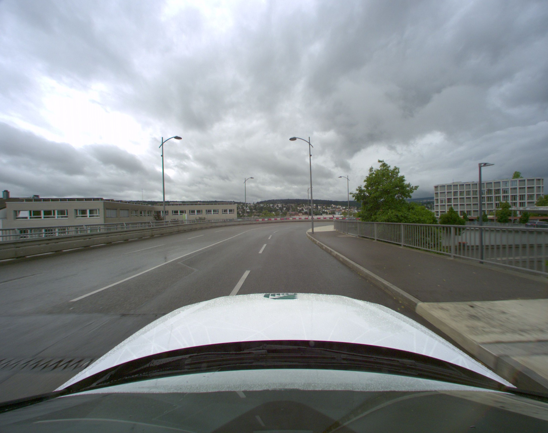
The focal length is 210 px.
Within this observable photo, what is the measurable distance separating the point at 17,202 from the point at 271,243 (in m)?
50.5

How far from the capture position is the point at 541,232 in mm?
4089

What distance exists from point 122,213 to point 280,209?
3545 cm

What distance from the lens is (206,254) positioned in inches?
331

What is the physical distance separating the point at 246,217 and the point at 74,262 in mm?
30490

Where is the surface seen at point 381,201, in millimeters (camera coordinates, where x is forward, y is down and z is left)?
(13751, -941, -6977)

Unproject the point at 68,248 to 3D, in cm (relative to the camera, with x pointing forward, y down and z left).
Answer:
(979, 159, 998)

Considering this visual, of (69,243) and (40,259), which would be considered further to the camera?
(69,243)

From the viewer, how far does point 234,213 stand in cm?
6766

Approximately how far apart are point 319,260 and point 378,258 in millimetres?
1927

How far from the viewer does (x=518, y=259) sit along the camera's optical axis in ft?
14.7

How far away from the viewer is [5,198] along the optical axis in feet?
129

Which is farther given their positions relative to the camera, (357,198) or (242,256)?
(357,198)

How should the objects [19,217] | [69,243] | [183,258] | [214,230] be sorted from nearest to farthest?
[183,258] → [69,243] → [214,230] → [19,217]

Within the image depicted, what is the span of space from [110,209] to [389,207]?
159ft

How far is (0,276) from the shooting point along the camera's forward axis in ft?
19.0

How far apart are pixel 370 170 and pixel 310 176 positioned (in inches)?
231

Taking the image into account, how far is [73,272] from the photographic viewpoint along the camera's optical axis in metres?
6.00

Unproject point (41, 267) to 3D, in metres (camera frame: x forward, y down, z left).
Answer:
(6.90, 1.72, 7.94)

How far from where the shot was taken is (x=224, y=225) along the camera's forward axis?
31040 millimetres

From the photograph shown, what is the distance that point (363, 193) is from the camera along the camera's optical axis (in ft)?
45.8

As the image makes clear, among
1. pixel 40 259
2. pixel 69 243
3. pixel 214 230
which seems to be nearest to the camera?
pixel 40 259

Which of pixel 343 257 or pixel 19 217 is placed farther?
pixel 19 217
